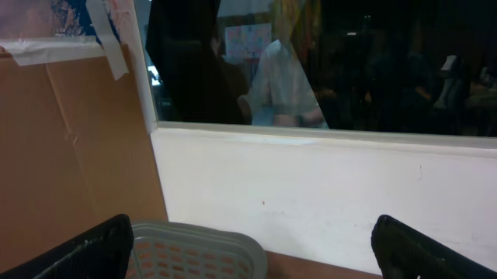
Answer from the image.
Operator: How big is the sideways gap from the hand to the grey basket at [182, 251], and which way? Give it in centimetres.
Robot: 12.5 cm to the left
Operator: In this wrist-cam shot, should you move up or down to point straight at the grey basket?
Robot: Down
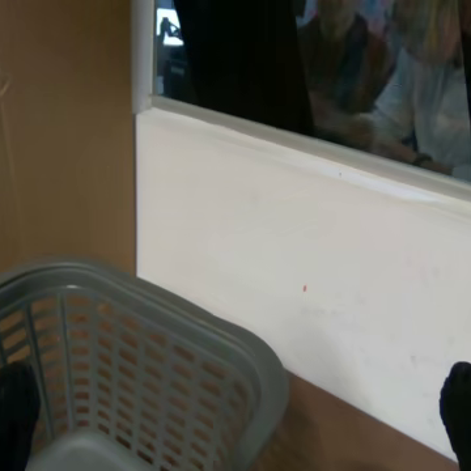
Operator: How big is the sideways gap from the hand to the grey basket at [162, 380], and which way? Give it in centimetres.
Robot: 7.7 cm to the left
